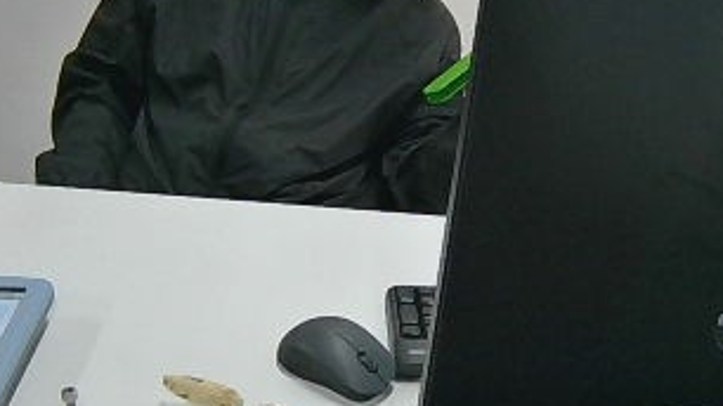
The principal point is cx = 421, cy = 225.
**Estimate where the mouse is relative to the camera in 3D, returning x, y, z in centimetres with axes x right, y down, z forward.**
[-7.3, 10.5, 89.9]

